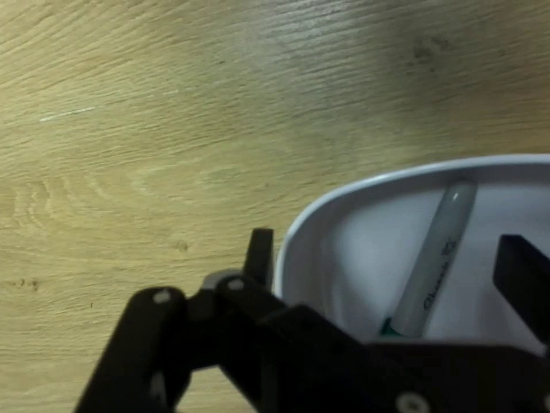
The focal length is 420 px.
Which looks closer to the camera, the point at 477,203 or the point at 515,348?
the point at 515,348

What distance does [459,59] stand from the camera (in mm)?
208

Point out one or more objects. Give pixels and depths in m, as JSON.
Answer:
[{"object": "marker", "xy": [437, 257], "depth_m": 0.216}, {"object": "bowl", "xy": [368, 241], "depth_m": 0.231}]

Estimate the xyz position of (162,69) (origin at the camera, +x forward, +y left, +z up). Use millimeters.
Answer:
(254, 66, 81)

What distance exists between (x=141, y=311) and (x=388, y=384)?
6.2 centimetres

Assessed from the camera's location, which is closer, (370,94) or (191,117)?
(370,94)

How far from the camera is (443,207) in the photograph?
21.2cm

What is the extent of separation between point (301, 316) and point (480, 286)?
16.5cm

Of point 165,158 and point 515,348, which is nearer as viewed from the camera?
point 515,348

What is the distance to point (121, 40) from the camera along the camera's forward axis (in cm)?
25.7

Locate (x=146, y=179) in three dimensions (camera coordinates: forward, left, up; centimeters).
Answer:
(27.3, 8.1, 1.7)

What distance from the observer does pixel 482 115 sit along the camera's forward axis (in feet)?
0.692

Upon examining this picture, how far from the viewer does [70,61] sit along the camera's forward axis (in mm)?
270

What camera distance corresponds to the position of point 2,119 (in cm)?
29.3

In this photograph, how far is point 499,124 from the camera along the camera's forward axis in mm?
210

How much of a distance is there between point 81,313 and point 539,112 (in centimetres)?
31.6

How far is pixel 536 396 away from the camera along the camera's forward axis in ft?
0.229

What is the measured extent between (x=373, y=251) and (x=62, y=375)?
258mm
